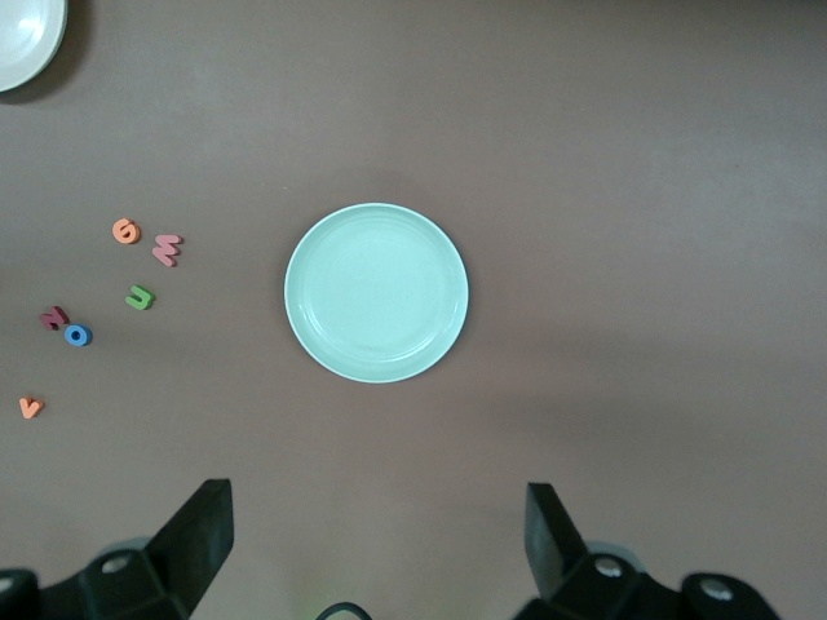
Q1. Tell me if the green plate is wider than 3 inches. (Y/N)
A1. Y

